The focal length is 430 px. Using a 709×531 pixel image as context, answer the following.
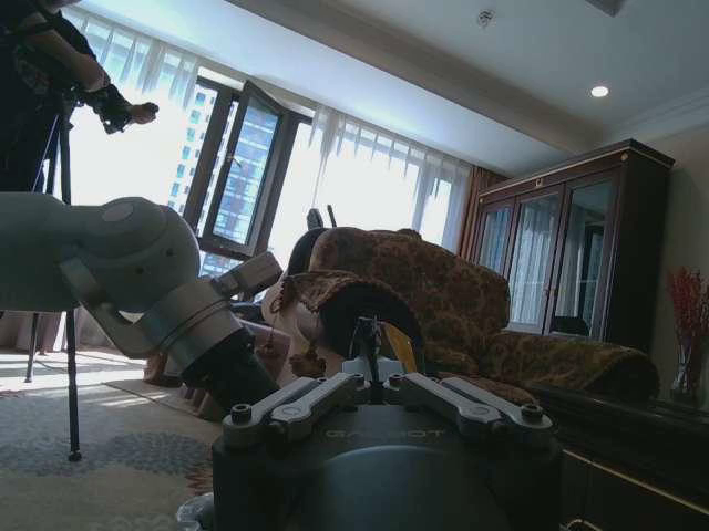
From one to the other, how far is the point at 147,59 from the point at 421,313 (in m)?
3.102

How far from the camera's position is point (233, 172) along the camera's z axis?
3743 mm

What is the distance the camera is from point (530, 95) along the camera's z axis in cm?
332.4

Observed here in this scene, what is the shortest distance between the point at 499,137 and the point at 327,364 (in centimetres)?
315.3

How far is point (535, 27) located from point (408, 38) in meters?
0.836

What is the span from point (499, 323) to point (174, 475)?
1.470 metres

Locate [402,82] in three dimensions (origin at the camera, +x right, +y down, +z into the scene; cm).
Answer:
(39.3, -137.8, 318.5)

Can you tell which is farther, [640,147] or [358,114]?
[358,114]

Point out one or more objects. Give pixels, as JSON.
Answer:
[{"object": "small dark shiny wrapper", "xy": [368, 333]}]

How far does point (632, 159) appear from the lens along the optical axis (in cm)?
278.9

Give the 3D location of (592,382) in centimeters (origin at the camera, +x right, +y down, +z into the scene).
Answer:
(78.3, 36.7, 138.7)

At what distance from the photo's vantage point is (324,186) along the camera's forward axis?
3827 mm

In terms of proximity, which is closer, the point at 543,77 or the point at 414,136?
the point at 543,77

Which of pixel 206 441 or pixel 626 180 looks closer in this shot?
pixel 206 441

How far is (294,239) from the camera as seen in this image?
374.0 centimetres

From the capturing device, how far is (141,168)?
338.4 centimetres

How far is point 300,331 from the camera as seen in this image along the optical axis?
51.43 inches

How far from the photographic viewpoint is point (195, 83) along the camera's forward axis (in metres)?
3.554
